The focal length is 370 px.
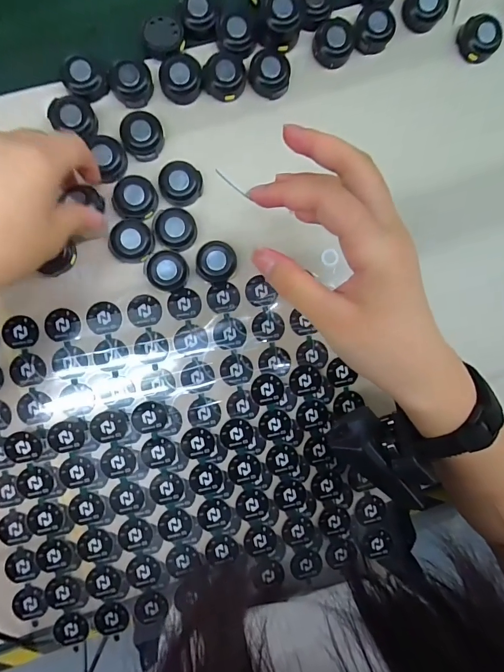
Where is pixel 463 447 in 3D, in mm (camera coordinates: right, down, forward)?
(119, 63, 207)

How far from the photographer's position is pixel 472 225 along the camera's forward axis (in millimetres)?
362

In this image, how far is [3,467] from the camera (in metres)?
0.261

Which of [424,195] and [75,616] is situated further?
[424,195]

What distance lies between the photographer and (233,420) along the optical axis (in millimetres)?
273

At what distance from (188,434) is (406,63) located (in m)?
0.332

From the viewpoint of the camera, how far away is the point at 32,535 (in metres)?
0.263

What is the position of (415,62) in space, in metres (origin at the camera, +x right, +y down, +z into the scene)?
(0.129, -0.216, 0.290)

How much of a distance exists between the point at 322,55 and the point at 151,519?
1.199ft

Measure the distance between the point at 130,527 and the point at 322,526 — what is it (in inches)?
5.60

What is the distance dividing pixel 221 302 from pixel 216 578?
20.4cm

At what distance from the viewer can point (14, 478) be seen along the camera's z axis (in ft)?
0.858

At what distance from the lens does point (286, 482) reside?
277 millimetres

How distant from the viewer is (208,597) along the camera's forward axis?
269 millimetres

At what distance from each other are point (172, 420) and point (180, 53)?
0.261m

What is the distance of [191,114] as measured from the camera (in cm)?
27.2

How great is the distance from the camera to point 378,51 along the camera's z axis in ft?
0.910

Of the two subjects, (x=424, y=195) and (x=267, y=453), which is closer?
(x=267, y=453)

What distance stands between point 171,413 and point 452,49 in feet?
1.164

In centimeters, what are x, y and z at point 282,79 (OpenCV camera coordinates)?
(2.2, -18.6, 26.7)
